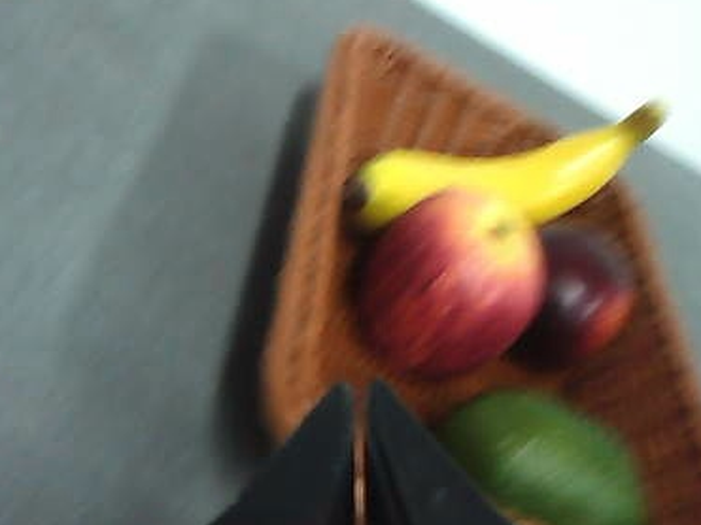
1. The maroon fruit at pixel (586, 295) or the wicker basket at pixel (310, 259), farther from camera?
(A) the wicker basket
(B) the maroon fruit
B
